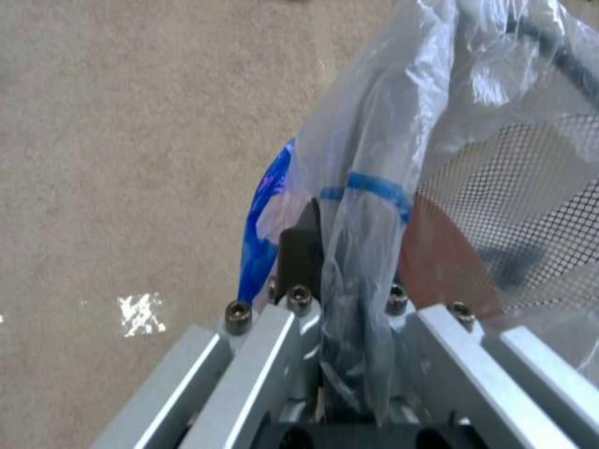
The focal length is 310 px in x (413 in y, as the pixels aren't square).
Looking at the point at 136,28 and the point at 102,358, what sits nearer the lens is the point at 102,358.
Depth comparison of the point at 39,208 and the point at 370,306: the farther is the point at 39,208.
From the lens, the point at 536,361 is about 7 centimetres away.
Relative to the camera, the point at 280,182 sits at a depth of 16 centimetres.
A string stretched from the point at 536,361 to the point at 370,306 would measure 4 centimetres.
From the look of it, the point at 45,125 is 45 centimetres from the camera.
